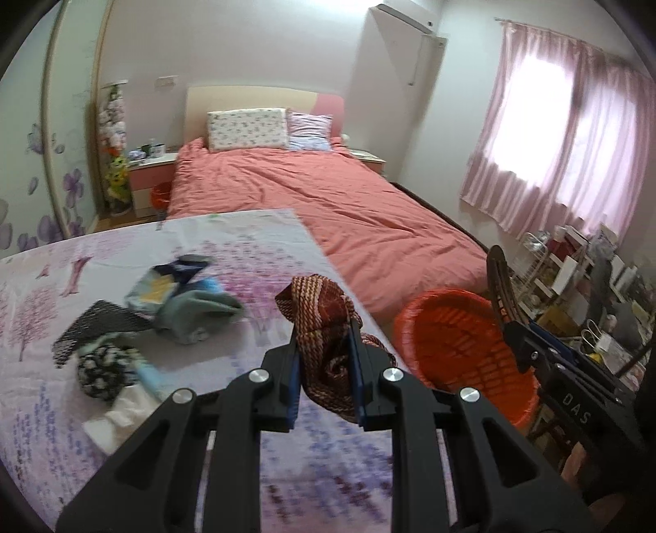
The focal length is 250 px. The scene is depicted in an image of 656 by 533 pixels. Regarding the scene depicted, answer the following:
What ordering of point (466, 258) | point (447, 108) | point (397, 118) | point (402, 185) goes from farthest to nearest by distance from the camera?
point (402, 185) > point (397, 118) > point (447, 108) > point (466, 258)

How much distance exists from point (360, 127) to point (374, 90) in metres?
0.47

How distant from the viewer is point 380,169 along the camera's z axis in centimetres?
244.4

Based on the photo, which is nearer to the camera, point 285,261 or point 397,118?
point 285,261

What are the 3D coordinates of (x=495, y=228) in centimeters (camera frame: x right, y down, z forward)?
(168.0, -39.2, 209.2)

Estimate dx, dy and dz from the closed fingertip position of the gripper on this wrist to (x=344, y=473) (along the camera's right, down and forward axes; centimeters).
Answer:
(1.5, 14.2, 3.2)

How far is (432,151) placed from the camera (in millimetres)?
2561

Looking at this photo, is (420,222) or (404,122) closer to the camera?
(420,222)

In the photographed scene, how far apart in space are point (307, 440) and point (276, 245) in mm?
297

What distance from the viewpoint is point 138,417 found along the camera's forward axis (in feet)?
0.41

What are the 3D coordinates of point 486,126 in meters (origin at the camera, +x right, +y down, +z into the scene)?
(1.568, -1.382, 1.812)

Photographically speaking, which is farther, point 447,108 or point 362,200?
point 447,108

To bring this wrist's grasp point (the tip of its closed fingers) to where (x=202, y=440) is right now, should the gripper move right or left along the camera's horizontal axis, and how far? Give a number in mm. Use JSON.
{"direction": "left", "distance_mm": 37}

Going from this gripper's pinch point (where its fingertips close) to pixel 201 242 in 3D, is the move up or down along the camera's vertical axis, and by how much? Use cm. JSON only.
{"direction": "up", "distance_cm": 7.7}

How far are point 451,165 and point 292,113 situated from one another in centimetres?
177.5

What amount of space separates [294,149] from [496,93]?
208.3 centimetres

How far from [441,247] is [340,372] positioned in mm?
1101

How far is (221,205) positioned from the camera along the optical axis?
3.298 ft

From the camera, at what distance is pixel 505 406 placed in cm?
30.8

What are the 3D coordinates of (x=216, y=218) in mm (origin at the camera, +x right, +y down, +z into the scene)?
(-209, -93, 438)

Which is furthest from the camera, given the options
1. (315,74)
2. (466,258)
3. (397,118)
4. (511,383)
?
(397,118)

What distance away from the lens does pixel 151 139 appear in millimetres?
1549

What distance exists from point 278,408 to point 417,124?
3358mm

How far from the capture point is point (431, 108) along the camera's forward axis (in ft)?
7.83

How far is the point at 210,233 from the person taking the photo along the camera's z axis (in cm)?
39.9

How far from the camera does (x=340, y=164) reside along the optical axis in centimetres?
181.9

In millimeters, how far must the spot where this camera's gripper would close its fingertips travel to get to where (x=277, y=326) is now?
164
